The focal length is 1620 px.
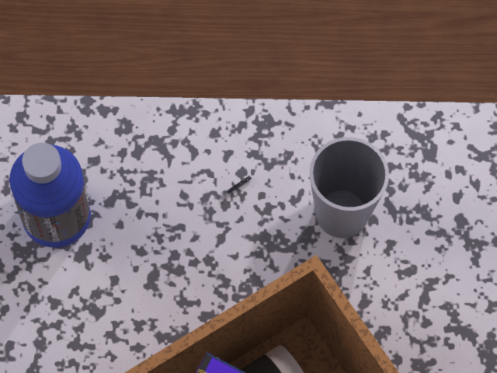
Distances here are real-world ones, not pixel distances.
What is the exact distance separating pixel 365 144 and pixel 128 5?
1.177 meters

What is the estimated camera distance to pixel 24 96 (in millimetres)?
1450

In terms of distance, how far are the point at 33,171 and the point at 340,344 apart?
0.284 meters

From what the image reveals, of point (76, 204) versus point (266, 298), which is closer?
point (266, 298)

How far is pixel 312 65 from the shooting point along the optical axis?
242.1 centimetres

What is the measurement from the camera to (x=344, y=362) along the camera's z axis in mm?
1338

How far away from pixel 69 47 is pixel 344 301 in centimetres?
125.8

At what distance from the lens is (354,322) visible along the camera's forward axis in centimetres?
124.8

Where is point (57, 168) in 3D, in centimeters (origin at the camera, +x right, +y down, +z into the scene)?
(-15.2, -1.5, 129.3)

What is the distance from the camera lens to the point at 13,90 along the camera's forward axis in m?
2.400

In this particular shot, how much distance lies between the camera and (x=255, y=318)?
128.3cm

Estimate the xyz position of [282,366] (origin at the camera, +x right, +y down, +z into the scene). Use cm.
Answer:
(2.7, 14.4, 129.7)

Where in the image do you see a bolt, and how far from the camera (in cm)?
(235, 186), 141.4 cm

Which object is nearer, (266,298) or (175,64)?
(266,298)

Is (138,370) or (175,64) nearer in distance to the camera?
(138,370)

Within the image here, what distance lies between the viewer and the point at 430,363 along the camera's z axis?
4.465 feet

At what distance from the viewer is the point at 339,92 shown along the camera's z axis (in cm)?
240.5

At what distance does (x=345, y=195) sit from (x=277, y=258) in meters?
0.083
